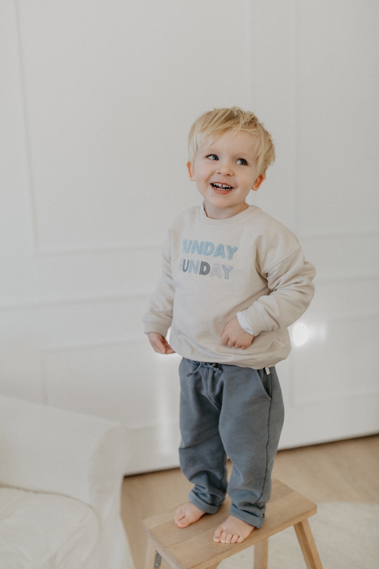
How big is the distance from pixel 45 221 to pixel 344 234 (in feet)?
3.99

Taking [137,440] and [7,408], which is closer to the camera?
[7,408]

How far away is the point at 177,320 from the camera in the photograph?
3.87ft

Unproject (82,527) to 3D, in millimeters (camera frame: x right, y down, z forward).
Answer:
(-266, 602, 1237)

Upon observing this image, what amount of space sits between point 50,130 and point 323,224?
1134mm

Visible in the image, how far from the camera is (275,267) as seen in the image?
3.47ft

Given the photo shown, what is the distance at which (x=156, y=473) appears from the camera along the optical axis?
212 centimetres

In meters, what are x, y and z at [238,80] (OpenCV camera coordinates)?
(0.19, -0.77, 1.89)

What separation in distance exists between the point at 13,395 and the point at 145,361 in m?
0.52

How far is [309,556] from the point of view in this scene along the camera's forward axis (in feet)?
4.06

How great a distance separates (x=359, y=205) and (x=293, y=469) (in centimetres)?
115

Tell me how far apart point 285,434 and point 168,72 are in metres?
1.58

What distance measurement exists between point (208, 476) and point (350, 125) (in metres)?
1.51

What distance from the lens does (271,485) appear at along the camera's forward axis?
1226mm

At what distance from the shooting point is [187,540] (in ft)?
3.66

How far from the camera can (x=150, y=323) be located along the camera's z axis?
1.29 m

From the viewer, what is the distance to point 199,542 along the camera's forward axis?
3.63ft

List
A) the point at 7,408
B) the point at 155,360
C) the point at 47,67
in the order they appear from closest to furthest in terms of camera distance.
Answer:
1. the point at 7,408
2. the point at 47,67
3. the point at 155,360

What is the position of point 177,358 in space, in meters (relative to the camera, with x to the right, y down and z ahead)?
(-0.05, 0.30, 2.05)

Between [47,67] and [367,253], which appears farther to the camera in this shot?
[367,253]

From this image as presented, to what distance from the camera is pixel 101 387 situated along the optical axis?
199 centimetres

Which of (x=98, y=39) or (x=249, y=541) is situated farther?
(x=98, y=39)

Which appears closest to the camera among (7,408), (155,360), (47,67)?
(7,408)
